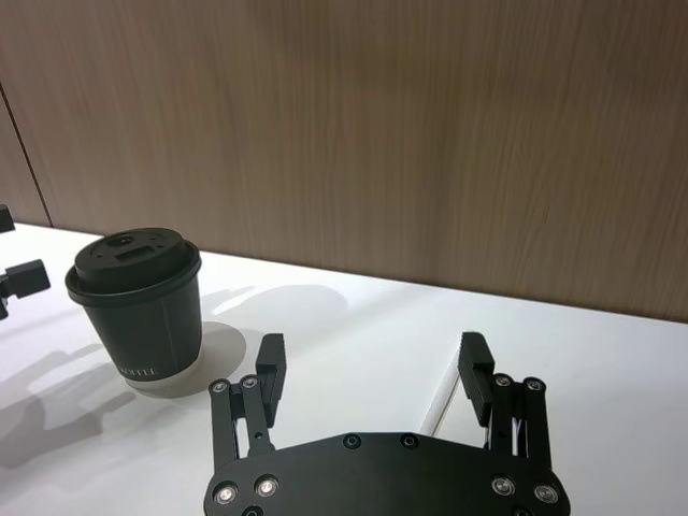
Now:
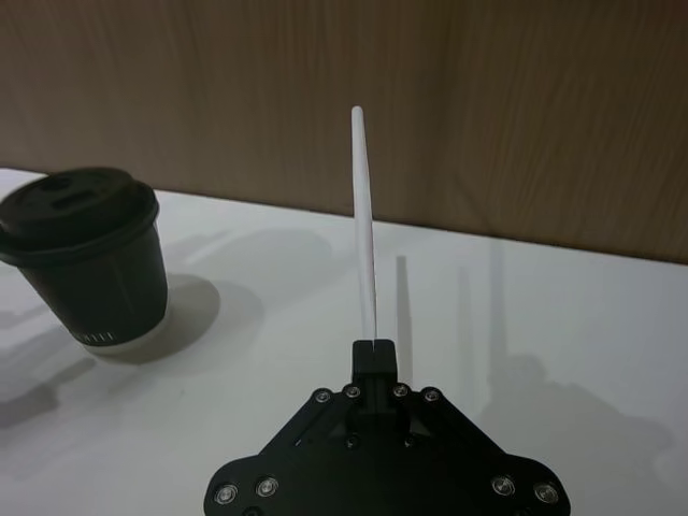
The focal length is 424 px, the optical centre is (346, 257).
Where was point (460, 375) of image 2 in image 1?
[460, 414]
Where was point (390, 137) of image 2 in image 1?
[398, 206]
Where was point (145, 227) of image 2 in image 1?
[190, 277]
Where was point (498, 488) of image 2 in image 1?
on the gripper
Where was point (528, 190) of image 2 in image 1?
[522, 253]
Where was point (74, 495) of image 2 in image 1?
[114, 508]
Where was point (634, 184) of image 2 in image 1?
[617, 247]
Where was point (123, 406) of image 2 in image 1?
[158, 434]
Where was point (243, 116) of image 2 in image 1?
[270, 187]
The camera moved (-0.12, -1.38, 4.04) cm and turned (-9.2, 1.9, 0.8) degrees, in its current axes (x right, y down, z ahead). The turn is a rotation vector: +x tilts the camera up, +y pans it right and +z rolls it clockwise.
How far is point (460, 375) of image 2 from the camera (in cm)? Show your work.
In image 1: (460, 414)
Lens distortion: small
Corrected for the turn = (460, 414) rotated by (9.2, -1.9, -0.8) degrees = (442, 338)
Shift in y = 338 - 375 = -37 px
Pixels from centre = 338 - 257 = 81 px
Depth = (focal length * move down - pixels from centre * move ahead) / shift = (424 * (-1.38) - 81 * 4.04) / (-37) = (-585.12 - 327.24) / (-37) = -912.36 / (-37) = 24.7 cm
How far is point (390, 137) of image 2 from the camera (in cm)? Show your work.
In image 1: (398, 206)
Lens distortion: small
Corrected for the turn = (398, 206) rotated by (9.2, -1.9, -0.8) degrees = (384, 135)
Shift in x = 384 - 390 = -6 px, too small to triangulate
Estimated depth ≈ 36.3 cm
